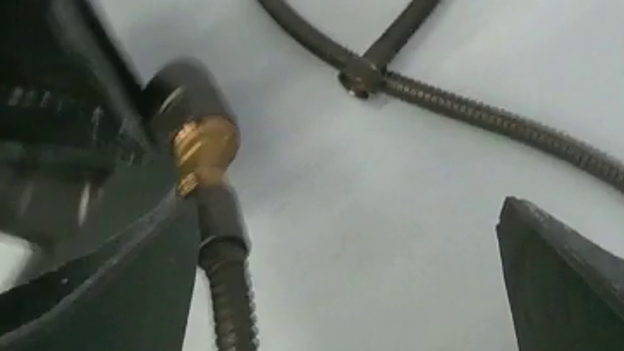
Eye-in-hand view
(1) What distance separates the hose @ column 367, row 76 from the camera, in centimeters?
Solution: Roughly 37.0cm.
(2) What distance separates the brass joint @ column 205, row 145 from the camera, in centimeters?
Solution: Roughly 25.9cm.
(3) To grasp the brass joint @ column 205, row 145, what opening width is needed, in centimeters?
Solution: Roughly 2.5cm.
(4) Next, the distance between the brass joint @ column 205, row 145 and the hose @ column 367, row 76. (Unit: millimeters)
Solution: It's about 133mm.
